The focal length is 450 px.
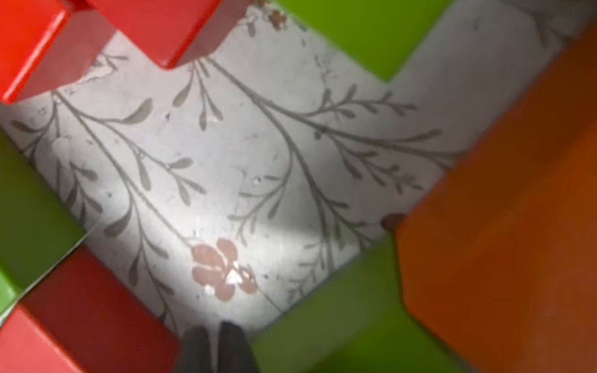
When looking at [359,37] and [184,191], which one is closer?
[359,37]

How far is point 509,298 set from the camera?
88mm

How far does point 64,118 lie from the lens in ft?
0.393

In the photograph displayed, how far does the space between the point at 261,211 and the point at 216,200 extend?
0.51 inches

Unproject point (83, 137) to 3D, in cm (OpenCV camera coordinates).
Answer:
(-6.3, -1.3, 12.1)

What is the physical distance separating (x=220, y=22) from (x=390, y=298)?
0.202ft

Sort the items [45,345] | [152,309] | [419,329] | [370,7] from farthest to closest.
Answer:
[152,309] → [45,345] → [419,329] → [370,7]

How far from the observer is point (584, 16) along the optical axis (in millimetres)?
95

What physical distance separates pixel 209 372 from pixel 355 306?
1.35 inches

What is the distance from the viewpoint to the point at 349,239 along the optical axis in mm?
121

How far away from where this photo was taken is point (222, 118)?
0.113m

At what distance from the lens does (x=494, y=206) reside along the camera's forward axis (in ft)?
0.286

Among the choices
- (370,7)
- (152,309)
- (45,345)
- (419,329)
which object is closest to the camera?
(370,7)

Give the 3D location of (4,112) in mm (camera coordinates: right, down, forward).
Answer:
(-90, -20, 122)

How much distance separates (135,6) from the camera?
3.05 inches

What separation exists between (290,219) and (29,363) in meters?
0.078

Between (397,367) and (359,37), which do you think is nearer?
(359,37)

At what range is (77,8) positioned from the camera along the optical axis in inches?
3.18

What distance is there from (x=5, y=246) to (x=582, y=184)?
0.412ft

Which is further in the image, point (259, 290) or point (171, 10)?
point (259, 290)

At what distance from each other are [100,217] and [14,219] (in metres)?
0.024

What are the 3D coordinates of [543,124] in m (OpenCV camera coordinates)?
(0.043, -0.011, 0.089)

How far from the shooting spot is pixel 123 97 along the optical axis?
0.377 feet
